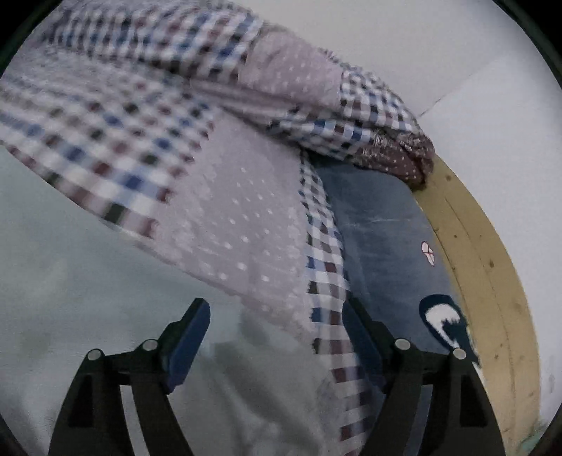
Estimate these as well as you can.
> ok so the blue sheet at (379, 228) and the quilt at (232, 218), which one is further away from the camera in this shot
the blue sheet
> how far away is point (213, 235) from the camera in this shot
271 mm
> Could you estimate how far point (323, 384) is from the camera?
253 mm
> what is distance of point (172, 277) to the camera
207 mm
